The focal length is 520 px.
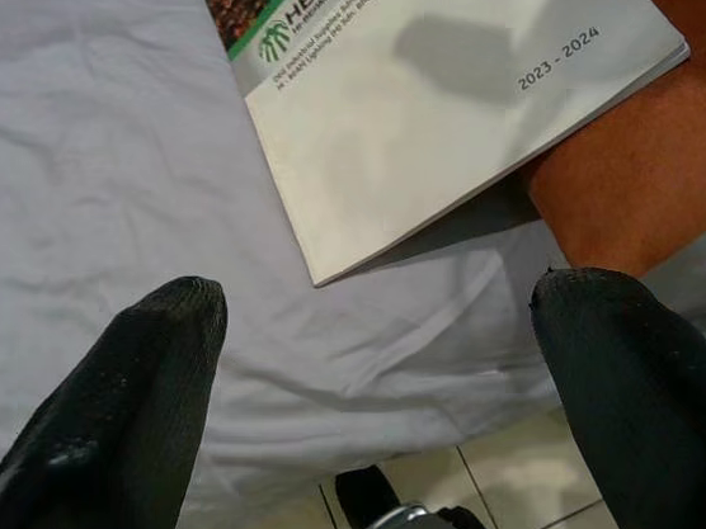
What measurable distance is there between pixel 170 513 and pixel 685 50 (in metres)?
0.223

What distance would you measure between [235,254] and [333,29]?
149 mm

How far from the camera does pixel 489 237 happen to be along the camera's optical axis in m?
0.272

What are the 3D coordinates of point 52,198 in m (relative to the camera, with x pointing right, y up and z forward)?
(-0.168, 0.037, 0.283)

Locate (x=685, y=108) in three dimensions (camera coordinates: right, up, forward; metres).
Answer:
(0.125, 0.059, 0.193)

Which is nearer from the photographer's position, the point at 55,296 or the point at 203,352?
the point at 203,352

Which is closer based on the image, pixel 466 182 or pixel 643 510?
pixel 643 510

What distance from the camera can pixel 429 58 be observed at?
26.8 cm

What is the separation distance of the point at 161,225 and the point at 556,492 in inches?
25.15

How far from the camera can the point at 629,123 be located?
207 mm

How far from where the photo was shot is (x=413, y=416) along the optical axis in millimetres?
294

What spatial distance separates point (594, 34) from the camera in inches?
8.36

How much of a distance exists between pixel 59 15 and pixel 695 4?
1.140 ft

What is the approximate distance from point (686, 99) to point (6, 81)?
14.06 inches

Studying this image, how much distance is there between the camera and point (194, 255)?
272mm

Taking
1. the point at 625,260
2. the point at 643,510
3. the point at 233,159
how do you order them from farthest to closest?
the point at 233,159
the point at 625,260
the point at 643,510

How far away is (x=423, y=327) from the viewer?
0.268 meters

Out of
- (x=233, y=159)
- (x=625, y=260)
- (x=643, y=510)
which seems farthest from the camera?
(x=233, y=159)

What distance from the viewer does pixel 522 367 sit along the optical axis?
1.024ft

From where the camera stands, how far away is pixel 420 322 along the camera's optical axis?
267 mm

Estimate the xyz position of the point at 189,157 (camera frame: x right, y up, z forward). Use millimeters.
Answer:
(-92, 60, 286)

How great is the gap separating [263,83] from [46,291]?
0.166m

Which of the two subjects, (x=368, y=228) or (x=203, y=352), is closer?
(x=203, y=352)
